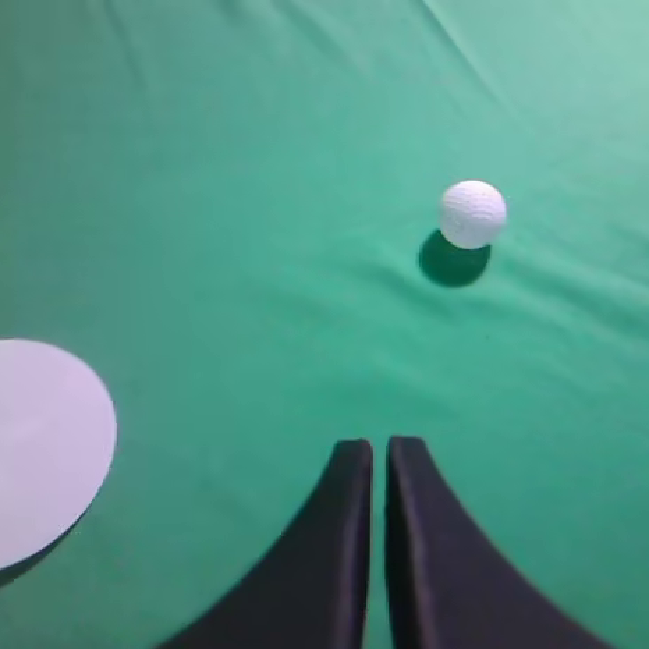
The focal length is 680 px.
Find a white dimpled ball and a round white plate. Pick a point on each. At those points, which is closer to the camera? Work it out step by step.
White dimpled ball: pixel (474, 208), depth: about 37.4 cm
Round white plate: pixel (18, 414), depth: about 33.6 cm
Compare the depths: 33.6 < 37.4
Closer to the camera: round white plate
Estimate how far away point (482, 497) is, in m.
0.325
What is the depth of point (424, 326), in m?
0.370
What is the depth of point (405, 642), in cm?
8.1
